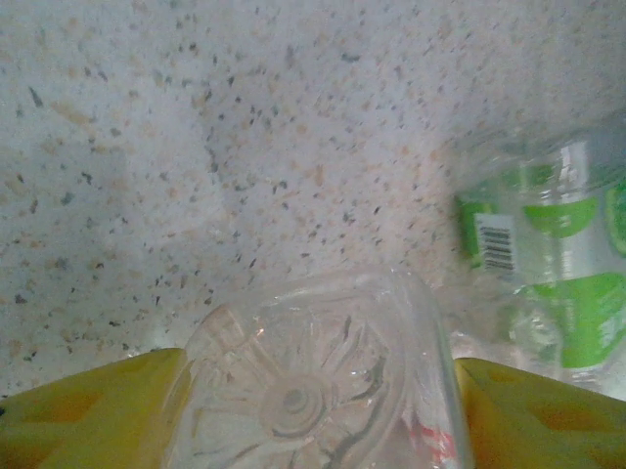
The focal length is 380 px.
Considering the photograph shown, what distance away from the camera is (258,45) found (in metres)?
0.120

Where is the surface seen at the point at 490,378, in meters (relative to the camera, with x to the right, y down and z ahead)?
(0.036, 0.029, 0.076)

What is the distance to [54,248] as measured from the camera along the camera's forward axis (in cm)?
9.7

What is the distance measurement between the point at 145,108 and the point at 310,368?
0.097 meters

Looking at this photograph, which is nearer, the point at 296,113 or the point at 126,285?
the point at 126,285

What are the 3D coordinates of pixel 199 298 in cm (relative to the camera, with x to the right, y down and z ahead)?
(-3.5, 2.0, 11.8)

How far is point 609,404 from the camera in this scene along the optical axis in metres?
0.066

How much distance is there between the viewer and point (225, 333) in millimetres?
122

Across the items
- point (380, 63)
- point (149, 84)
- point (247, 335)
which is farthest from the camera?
point (380, 63)

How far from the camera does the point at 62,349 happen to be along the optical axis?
100 millimetres

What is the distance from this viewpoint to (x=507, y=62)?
18.8cm

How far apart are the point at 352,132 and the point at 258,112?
3.8cm

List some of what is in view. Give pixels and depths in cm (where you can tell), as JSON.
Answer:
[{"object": "clear bottle", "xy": [313, 391]}, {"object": "speckled table", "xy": [293, 147], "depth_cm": 13.0}, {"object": "green-labelled bottle", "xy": [548, 283], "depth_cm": 14.7}]

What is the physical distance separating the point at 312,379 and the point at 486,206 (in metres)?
0.098

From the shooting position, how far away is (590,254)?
14.0 cm

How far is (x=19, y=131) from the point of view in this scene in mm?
90

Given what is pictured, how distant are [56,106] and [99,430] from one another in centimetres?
7.8

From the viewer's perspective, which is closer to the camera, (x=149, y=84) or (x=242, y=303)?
(x=149, y=84)
